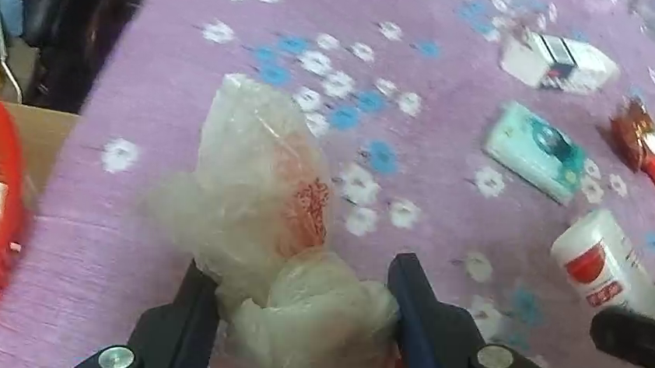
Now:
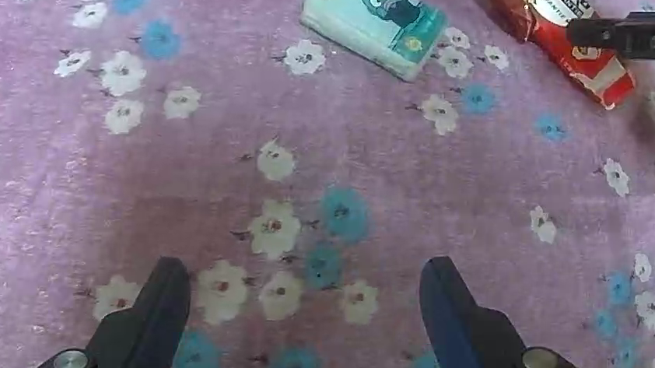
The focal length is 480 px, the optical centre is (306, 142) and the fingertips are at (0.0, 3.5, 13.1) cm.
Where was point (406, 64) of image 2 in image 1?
[566, 193]
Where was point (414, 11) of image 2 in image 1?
[568, 148]
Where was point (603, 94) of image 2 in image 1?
out of view
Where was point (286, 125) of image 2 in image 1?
[484, 238]
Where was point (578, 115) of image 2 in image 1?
out of view
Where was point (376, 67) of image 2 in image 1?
[540, 192]
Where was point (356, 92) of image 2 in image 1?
[529, 213]
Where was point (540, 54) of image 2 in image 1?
[648, 182]
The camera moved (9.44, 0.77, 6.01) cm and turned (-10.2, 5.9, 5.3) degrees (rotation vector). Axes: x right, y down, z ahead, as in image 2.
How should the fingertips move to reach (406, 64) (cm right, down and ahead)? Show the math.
Same point in image 1: (566, 193)
Lens distortion: too large to triangulate
Depth ≈ 25.5 cm
Right of the camera ≈ 5.4 cm
Down from the camera ≈ -4.3 cm
Offset = (right, down, depth) - fingertips = (5.4, -4.3, 25.5) - (0.0, 3.5, 13.1) = (5.4, -7.8, 12.4) cm
Is that point where the fingertips would close? no
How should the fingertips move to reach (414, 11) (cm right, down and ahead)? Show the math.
Same point in image 1: (568, 148)
Lens distortion: too large to triangulate
Depth ≈ 27.0 cm
Right of the camera ≈ 6.3 cm
Down from the camera ≈ -7.7 cm
Offset = (right, down, depth) - fingertips = (6.3, -7.7, 27.0) - (0.0, 3.5, 13.1) = (6.3, -11.2, 13.9) cm
Is that point where the fingertips would close? no
